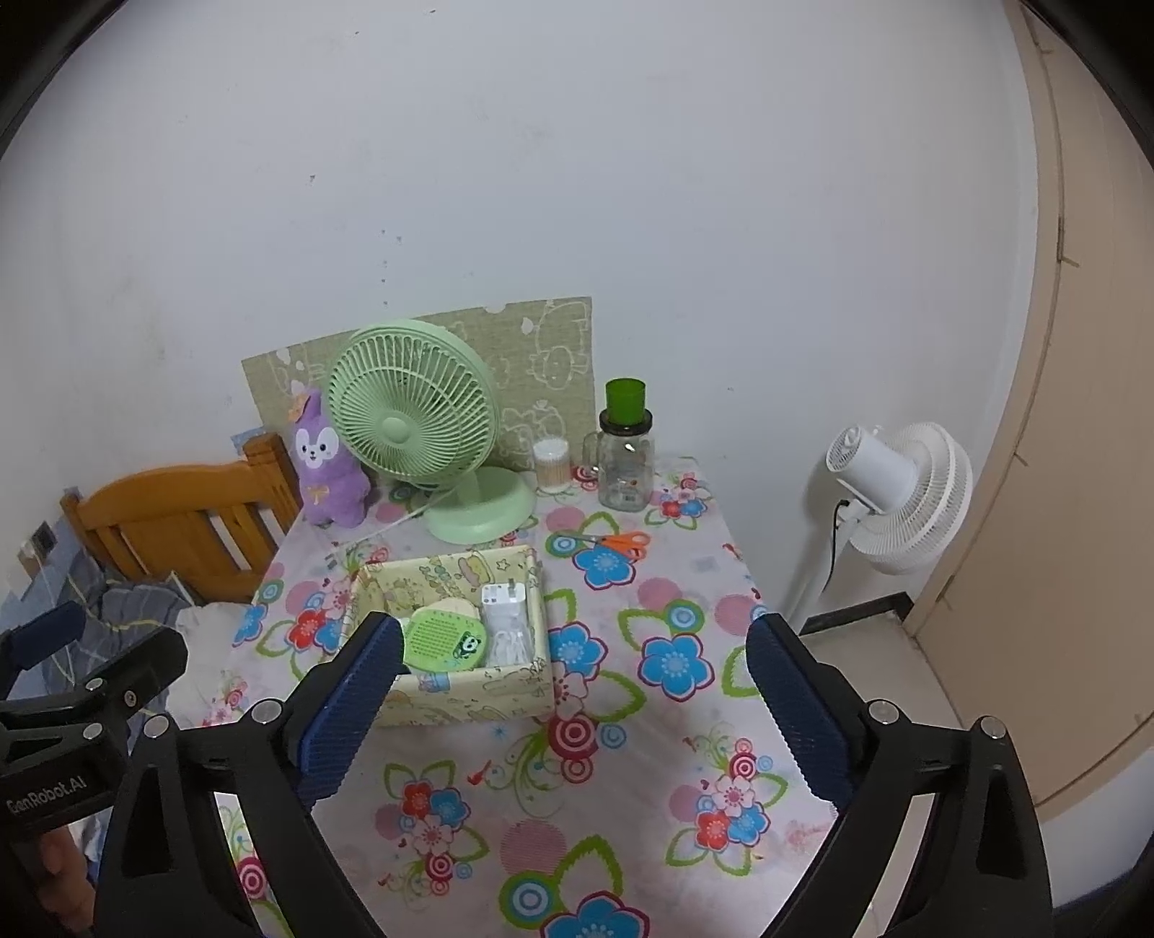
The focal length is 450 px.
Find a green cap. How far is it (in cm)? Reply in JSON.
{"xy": [622, 392], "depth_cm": 55.0}
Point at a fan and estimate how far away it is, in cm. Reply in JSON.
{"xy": [410, 398], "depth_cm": 43.3}
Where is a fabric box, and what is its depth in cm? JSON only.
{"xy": [398, 587], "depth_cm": 46.5}
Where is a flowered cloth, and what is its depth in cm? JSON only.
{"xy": [658, 806], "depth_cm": 31.6}
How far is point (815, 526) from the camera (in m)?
0.914
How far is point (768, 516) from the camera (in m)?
0.880
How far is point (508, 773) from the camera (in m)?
0.351
